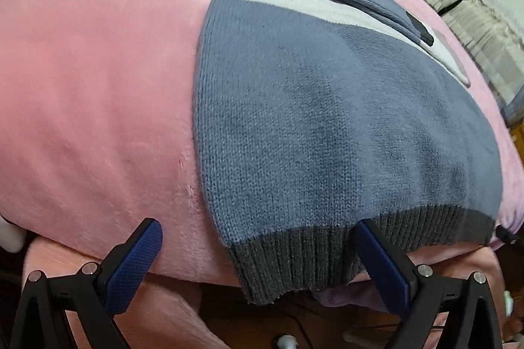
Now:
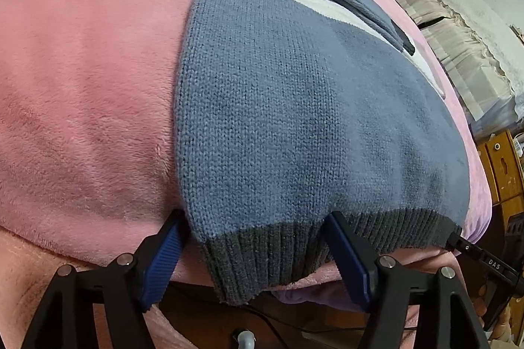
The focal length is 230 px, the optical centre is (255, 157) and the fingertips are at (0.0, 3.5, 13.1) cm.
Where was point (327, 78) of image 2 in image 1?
[332, 86]
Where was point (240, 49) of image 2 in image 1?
[248, 72]
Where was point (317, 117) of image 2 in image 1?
[325, 125]
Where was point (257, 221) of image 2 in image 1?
[277, 226]
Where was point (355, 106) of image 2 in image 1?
[364, 109]
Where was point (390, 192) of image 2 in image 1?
[407, 190]
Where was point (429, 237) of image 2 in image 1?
[455, 233]
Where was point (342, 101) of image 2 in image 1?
[349, 106]
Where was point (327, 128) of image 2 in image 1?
[335, 134]
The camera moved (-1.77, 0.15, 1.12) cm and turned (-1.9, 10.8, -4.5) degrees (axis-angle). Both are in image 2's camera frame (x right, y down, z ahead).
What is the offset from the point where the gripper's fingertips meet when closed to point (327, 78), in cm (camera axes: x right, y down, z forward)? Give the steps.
Match in image 1: (332, 86)
Lens distortion: small
With the camera's turn undone = (332, 86) rotated by (1.9, -10.8, 4.5) degrees = (292, 85)
Parallax in x = 292 - 327 = -35 px
Pixels from centre = 292 - 255 = 37 px
Depth = (focal length * move right - pixels from centre * move ahead) / parallax = (230 * (-1.77) - 37 * 1.12) / (-35) = (-407.1 - 41.44) / (-35) = -448.54 / (-35) = 12.8 cm
Right of the camera ≈ 4.3 cm
Down from the camera ≈ -4.7 cm
From the fingertips = (right, down, depth) - fingertips = (4.3, -4.7, 12.8) - (0.0, 3.5, 13.1) = (4.3, -8.2, -0.3) cm
Would the fingertips close on that exact spot? no
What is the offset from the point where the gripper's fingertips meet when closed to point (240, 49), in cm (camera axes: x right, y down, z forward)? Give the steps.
Match in image 1: (248, 72)
Lens distortion: small
With the camera's turn undone = (248, 72) rotated by (1.9, -10.8, 4.5) degrees = (211, 59)
Parallax in x = 211 - 240 = -29 px
Pixels from centre = 211 - 255 = -44 px
Depth = (focal length * move right - pixels from centre * move ahead) / parallax = (230 * (-1.77) - (-44) * 1.12) / (-29) = (-407.1 - (-49.28)) / (-29) = -357.82 / (-29) = 12.3 cm
Right of the camera ≈ -0.9 cm
Down from the camera ≈ -6.3 cm
From the fingertips = (right, down, depth) - fingertips = (-0.9, -6.3, 12.3) - (0.0, 3.5, 13.1) = (-0.9, -9.8, -0.8) cm
Would the fingertips close on that exact spot? no
